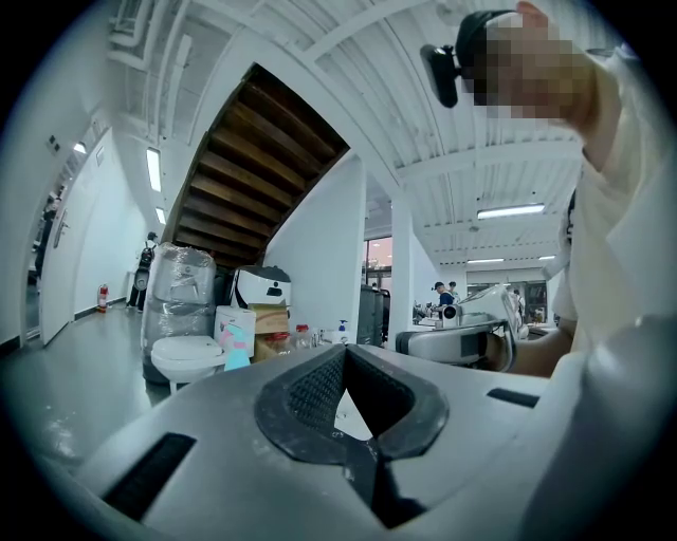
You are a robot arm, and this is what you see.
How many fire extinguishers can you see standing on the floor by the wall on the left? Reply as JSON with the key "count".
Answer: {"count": 1}
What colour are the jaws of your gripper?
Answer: Black
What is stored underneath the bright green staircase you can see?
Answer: The staircase is brown, not green, and boxes and a plastic-wrapped item are among the things near its base.
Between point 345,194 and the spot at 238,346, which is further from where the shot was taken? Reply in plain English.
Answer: My answer is point 345,194.
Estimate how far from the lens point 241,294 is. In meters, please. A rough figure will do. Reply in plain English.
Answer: It's 1.3 m away.
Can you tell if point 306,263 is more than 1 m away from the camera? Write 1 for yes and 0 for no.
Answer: 1
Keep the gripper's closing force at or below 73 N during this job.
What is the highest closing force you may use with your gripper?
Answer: 73 N
